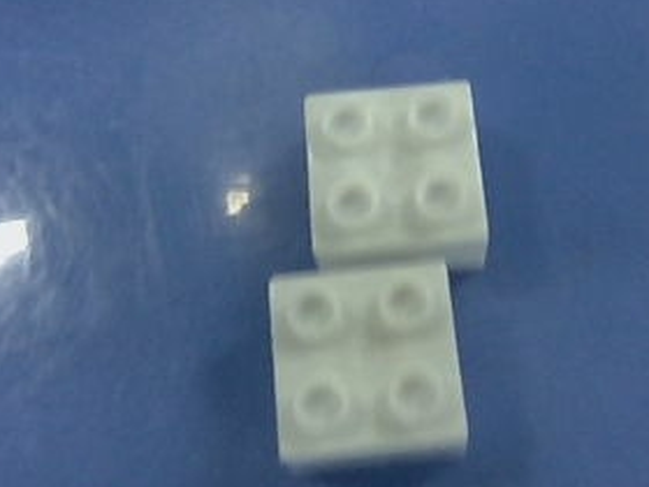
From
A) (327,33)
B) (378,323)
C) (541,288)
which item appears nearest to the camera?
(378,323)

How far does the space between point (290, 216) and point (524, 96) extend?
0.180 ft

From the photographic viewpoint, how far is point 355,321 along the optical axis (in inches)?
7.46

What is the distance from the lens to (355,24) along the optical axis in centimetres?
23.0

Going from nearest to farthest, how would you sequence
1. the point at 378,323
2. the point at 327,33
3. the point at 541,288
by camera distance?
the point at 378,323, the point at 541,288, the point at 327,33

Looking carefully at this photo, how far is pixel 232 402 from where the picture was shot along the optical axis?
20.8 centimetres

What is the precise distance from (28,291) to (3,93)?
0.045 meters

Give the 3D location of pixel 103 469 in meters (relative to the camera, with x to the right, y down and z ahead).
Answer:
(-0.041, 0.041, 0.206)

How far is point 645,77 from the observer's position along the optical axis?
220 mm

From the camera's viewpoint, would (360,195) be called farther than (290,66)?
No

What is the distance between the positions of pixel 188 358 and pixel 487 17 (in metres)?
0.094

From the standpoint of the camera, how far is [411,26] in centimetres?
22.9

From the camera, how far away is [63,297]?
217 mm

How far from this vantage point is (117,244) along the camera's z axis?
219 mm

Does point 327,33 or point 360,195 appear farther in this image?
point 327,33

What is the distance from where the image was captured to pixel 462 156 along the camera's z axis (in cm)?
19.6

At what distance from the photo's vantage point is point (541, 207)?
21.4cm

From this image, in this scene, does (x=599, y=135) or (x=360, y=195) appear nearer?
(x=360, y=195)

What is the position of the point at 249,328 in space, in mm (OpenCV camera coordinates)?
(-14, 16, 212)

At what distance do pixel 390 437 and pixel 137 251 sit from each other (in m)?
0.067

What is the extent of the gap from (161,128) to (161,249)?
2.6cm

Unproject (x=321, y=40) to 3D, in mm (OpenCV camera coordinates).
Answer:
(-1, -44, 229)

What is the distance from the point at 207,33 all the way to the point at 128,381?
0.075 meters
